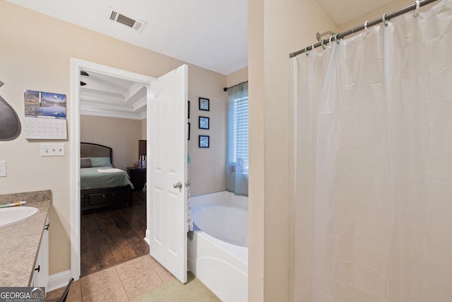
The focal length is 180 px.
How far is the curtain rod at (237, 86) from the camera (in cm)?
293.6
